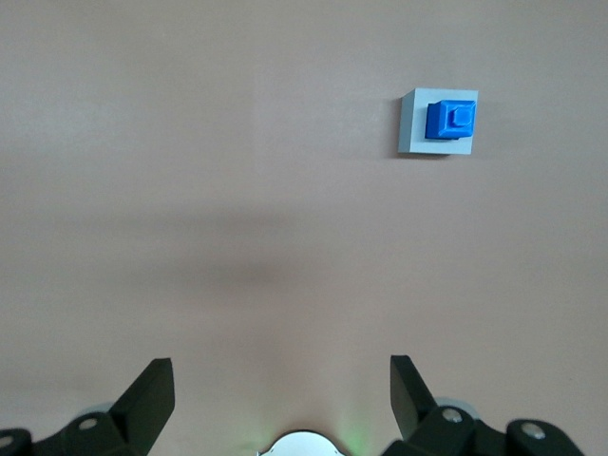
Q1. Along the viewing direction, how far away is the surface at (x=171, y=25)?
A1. Roughly 59 cm.

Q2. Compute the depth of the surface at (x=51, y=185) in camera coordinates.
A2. Roughly 64 cm.

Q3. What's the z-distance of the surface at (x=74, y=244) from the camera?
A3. Roughly 65 cm.

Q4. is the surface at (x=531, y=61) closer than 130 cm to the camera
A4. Yes.

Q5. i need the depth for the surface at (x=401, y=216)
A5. Roughly 64 cm.

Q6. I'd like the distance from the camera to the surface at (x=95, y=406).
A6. Roughly 71 cm.

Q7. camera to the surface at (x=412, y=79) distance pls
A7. Roughly 60 cm.

